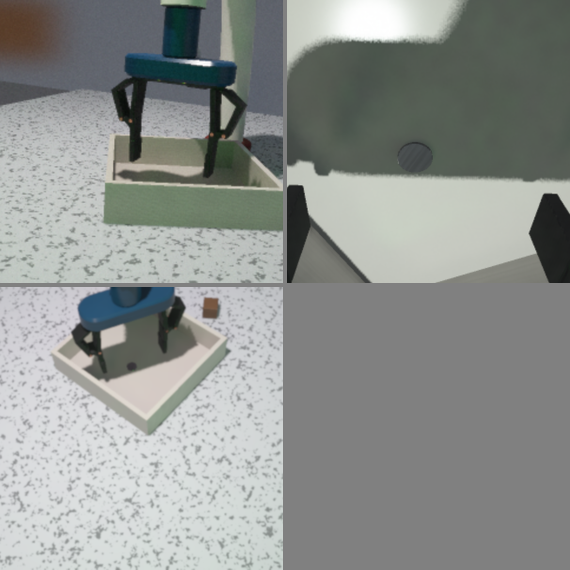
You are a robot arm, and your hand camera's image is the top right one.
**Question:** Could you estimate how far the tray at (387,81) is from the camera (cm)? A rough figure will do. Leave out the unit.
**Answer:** 14

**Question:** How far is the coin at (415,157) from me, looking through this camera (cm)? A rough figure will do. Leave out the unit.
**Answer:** 16

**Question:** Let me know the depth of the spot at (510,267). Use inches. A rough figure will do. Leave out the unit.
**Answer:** 8

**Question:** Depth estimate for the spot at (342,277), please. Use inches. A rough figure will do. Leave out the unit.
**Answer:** 8

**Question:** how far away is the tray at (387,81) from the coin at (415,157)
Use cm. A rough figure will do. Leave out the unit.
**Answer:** 4

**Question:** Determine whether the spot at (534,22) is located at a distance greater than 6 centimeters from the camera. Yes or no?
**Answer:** Yes.

